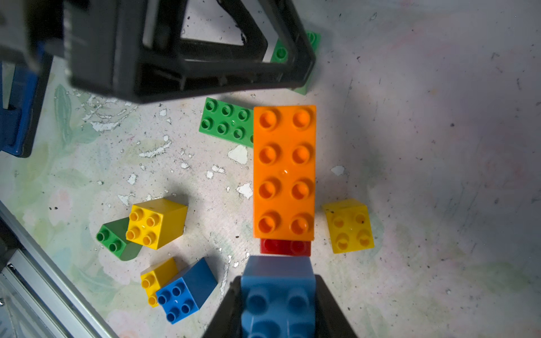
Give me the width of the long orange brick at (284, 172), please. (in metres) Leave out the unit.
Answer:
0.031
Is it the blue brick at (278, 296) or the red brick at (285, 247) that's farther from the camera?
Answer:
red brick
